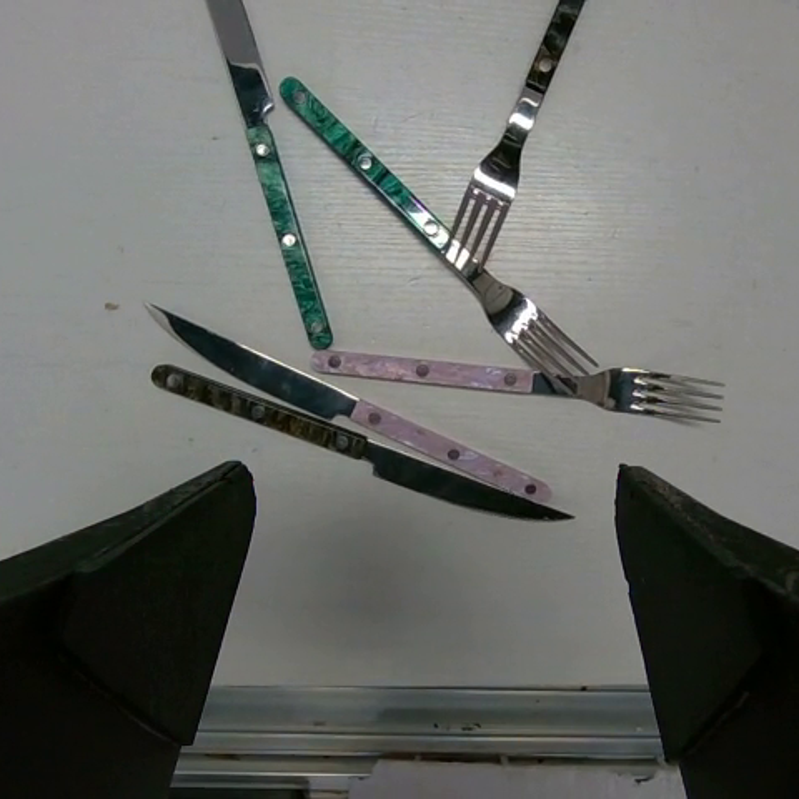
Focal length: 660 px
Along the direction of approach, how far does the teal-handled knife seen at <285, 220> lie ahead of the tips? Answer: Close to 201 mm.
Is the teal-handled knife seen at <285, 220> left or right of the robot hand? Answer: Left, I think.
